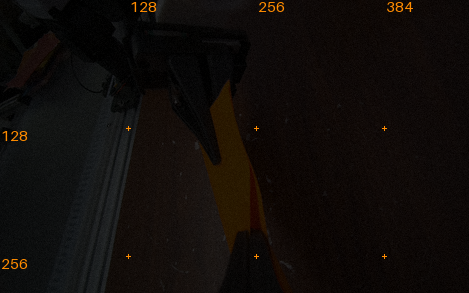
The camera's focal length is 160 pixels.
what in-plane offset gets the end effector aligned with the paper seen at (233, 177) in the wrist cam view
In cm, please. Shift it 0.6 cm left and 2.4 cm up.
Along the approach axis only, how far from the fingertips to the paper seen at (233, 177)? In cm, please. Still 2.4 cm.
